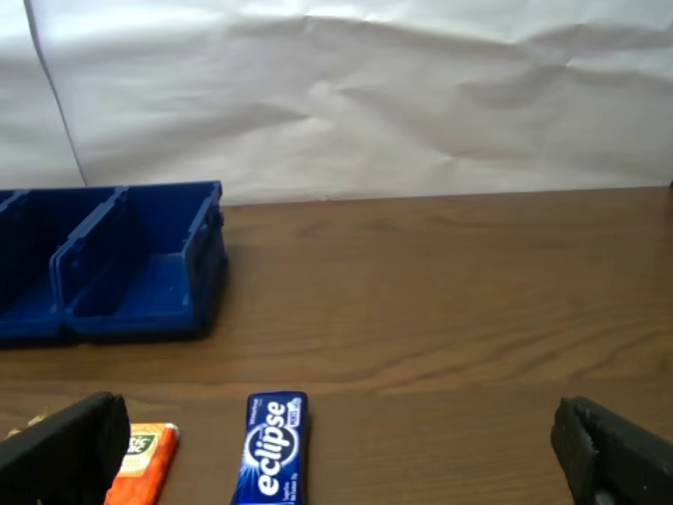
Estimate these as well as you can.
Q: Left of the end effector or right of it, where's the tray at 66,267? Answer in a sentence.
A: To line up with the tray, the gripper must shift left.
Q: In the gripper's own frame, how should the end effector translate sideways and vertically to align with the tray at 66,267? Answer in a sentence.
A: In the gripper frame, pointing the fingers straight at the tray at 66,267 calls for a shift of 21.7 cm left and 9.8 cm down.
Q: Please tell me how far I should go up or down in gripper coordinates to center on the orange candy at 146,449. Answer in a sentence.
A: The up/down offset of the orange candy at 146,449 from the tool axis, in the gripper frame, is 15.3 cm down.
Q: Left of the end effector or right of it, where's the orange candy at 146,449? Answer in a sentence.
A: To line up with the orange candy at 146,449, the gripper must shift left.
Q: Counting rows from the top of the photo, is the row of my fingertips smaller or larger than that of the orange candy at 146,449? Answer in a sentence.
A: The row number is smaller for the fingertips.
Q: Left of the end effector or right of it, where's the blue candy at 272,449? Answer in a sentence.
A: To line up with the blue candy at 272,449, the gripper must shift left.
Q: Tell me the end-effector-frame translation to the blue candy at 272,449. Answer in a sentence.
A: The hand-frame displacement from the fingertips to the blue candy at 272,449 is 4.4 cm left, 14.6 cm down and 10.4 cm forward.
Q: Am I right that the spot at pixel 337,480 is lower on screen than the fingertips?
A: Yes.
